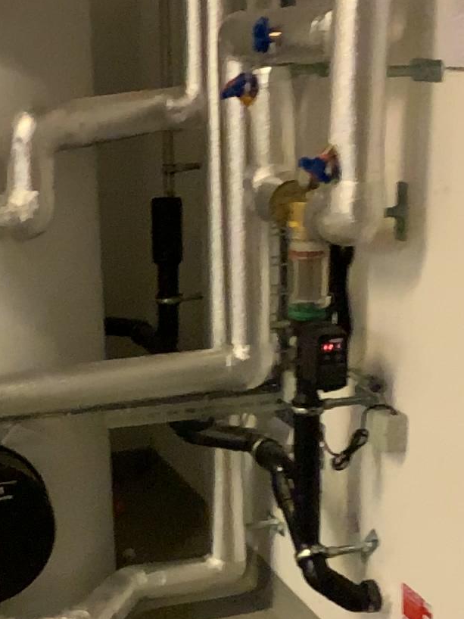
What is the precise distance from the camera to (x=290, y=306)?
2634 millimetres

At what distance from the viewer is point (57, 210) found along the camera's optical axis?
9.83 ft

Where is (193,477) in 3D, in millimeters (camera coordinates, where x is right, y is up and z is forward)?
(-129, -571, 4095)

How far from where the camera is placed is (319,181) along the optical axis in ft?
7.79

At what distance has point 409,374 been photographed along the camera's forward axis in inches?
101

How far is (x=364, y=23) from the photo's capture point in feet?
7.49

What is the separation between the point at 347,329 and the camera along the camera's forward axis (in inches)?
102

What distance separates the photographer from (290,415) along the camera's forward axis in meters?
3.05

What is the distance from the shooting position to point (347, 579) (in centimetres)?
292

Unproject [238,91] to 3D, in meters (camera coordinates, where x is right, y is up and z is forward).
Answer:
(0.01, 0.50, 2.82)

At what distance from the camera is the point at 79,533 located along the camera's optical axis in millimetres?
3211
